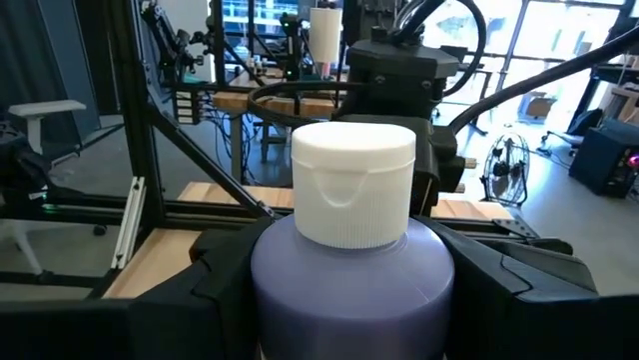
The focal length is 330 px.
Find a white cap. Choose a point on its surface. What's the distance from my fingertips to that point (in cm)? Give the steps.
Where the fingertips would meet: at (349, 232), depth ≈ 10.9 cm
White cap: at (353, 182), depth ≈ 6.3 cm
Ahead = object depth − fingertip depth = 6.3 − 10.9 = -4.6 cm
Right of the fingertips ≈ -0.4 cm
Down from the fingertips ≈ -1.7 cm
Total distance = √(ahead² + right² + down²) = √((-4.6)² + (-0.4)² + (-1.7)²) = 4.9 cm
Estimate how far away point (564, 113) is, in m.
4.051
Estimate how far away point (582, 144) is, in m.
3.045
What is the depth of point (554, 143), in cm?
384.3
